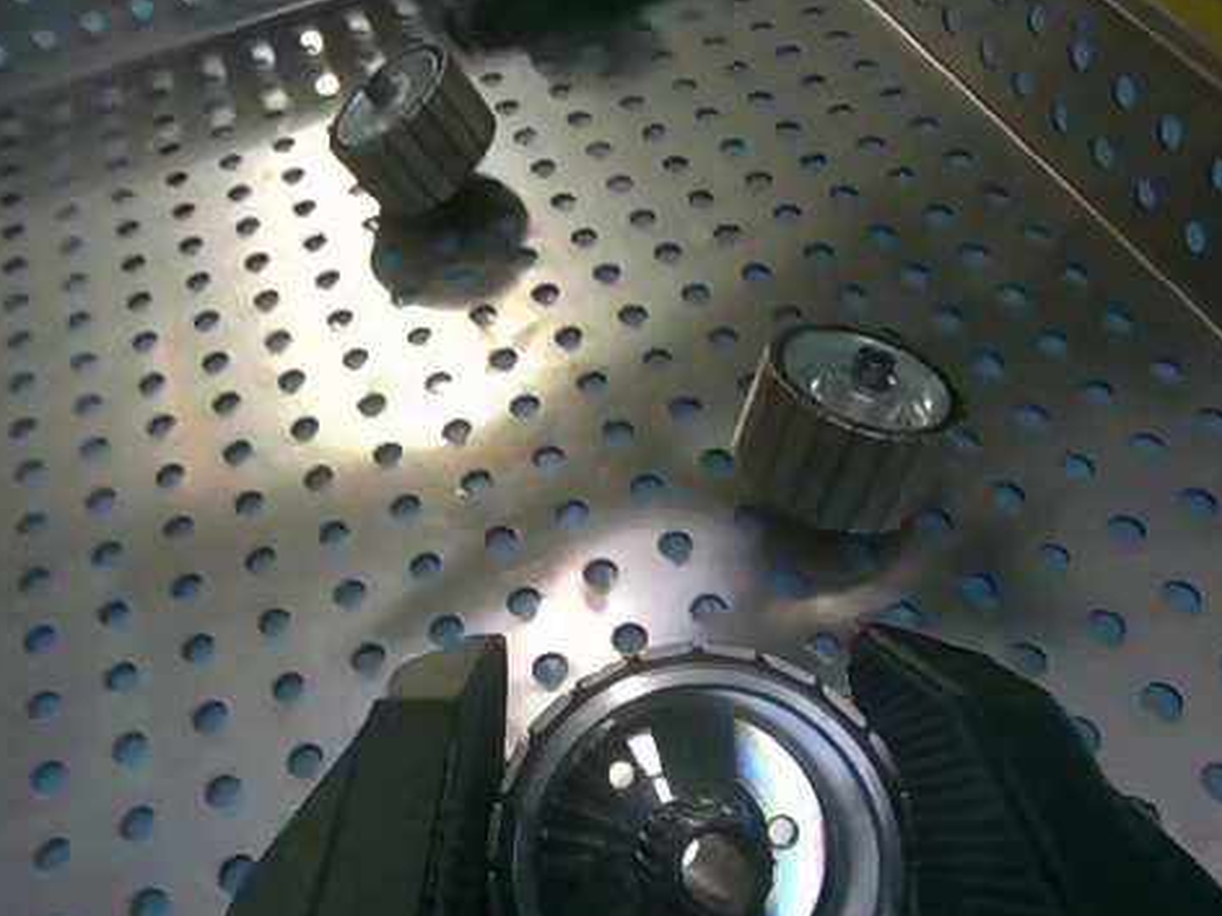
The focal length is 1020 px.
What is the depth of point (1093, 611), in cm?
17.1
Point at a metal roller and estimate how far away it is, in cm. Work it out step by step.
Position in the image: (847, 416)
Endpoints: (803, 519), (883, 336)
Size in pixels = √((883 − 803)² + (519 − 336)²) = 200 px
Actual size ≈ 3.5 cm
Distance from the camera = focal length × actual size ÷ size in pixels = 1020 × 3.5 ÷ 200 = 17.9 cm
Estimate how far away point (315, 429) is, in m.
0.22
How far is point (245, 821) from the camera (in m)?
0.17
